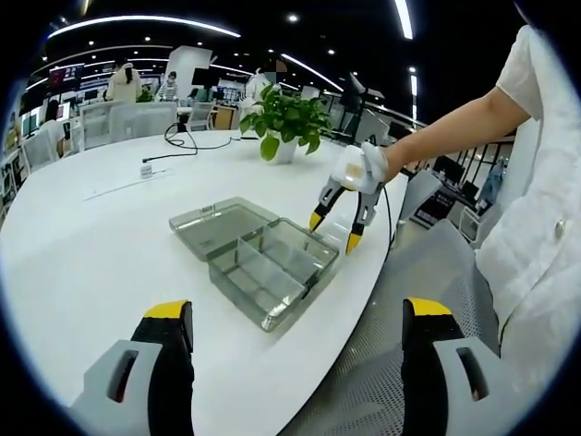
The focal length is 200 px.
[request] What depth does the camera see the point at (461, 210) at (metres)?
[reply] The camera is 1.956 metres from the point at (461, 210).
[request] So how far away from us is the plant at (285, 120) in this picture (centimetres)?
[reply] 65.5 centimetres or so.
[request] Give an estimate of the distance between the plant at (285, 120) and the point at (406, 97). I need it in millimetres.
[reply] Best guess: 5252 millimetres.
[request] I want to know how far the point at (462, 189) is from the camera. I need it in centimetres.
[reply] Close to 228.5 centimetres.
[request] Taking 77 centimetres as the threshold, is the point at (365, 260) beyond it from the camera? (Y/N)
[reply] N.
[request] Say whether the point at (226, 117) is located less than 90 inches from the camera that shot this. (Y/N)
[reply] N.
